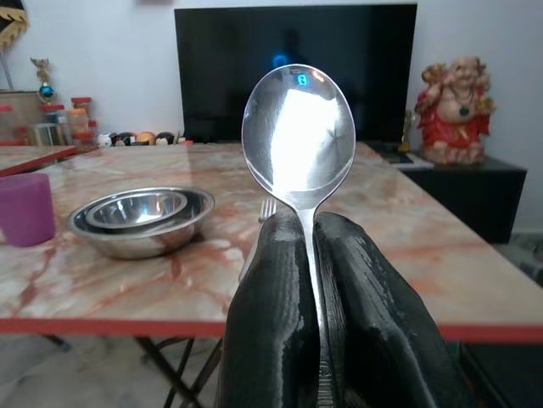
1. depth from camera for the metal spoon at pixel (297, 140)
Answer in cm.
11.9 cm.
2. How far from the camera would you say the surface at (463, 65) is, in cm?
136.0 cm.
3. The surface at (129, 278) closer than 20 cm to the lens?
No.
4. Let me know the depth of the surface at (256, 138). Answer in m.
0.121 m.
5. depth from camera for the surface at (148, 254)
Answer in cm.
36.9 cm.
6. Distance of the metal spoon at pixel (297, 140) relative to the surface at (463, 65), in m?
1.555 m.
